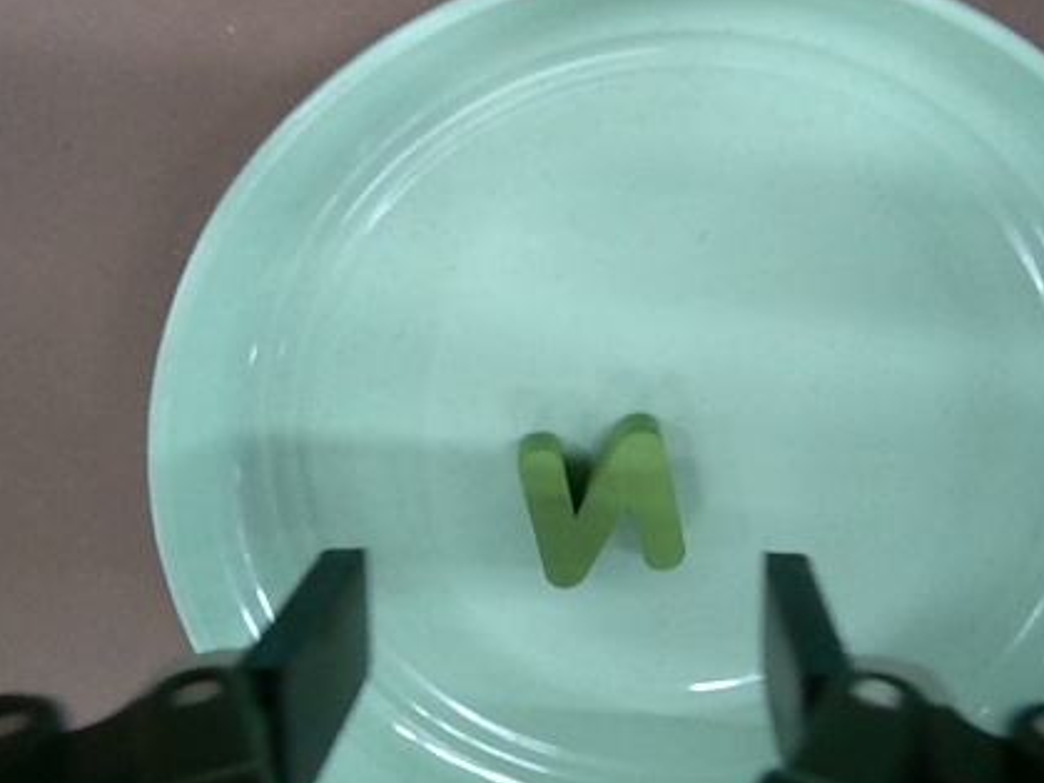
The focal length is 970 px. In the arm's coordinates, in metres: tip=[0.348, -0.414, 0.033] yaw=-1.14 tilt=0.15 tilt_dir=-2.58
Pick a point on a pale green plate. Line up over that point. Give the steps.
Pale green plate: pixel (761, 198)
Going straight down, the gripper lands at: (568, 542)
Offset right in the image ≈ 0.038 m
Offset up in the image ≈ 0.067 m
Image right, in the arm's axes = (cos(yaw), sin(yaw)) = (cos(-1.14), sin(-1.14)) = (0.418, -0.909)
Image up, in the arm's axes = (-sin(yaw), cos(yaw)) = (0.909, 0.418)
Move = offset right * image right + offset up * image up = 0.038 * (0.418, -0.909) + 0.067 * (0.909, 0.418) = (0.077, -0.007) m
New position = tip + move = (0.348, -0.414) + (0.077, -0.007) = (0.425, -0.421) m
Distance to move = sqrt(0.077^2 + (-0.007)^2) = 0.077 m
Lined up before the move (within 0.02 m)? 0.077 >= 0.02, so no
